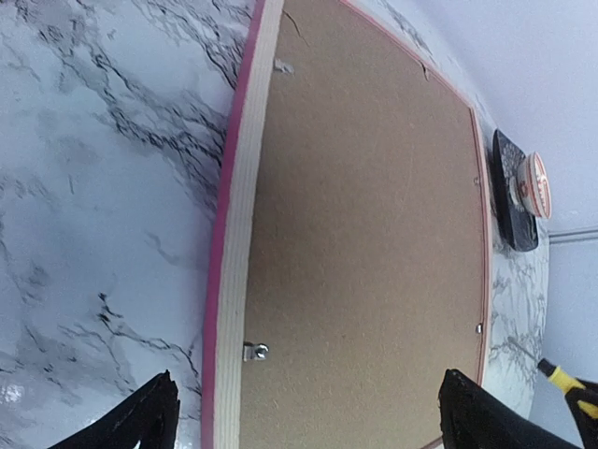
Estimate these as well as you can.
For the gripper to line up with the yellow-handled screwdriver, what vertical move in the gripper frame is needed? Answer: 143 mm down.
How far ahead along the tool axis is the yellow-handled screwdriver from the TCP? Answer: Approximately 83 mm.
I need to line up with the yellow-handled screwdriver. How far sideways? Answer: 257 mm right.
